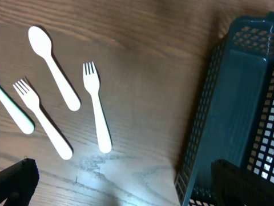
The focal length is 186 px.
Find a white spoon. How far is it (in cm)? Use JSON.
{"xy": [54, 68], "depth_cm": 32.5}
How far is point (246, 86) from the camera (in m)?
0.321
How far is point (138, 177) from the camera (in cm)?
33.1
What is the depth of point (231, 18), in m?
0.320
